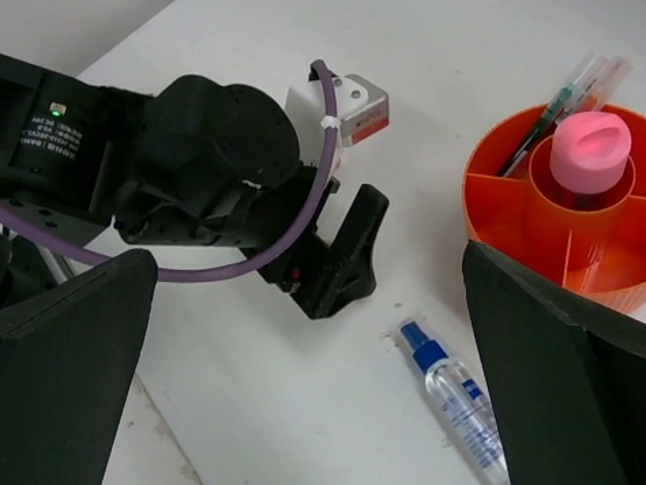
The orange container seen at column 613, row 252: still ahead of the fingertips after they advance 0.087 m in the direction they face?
yes
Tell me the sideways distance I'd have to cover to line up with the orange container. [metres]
right 0.216
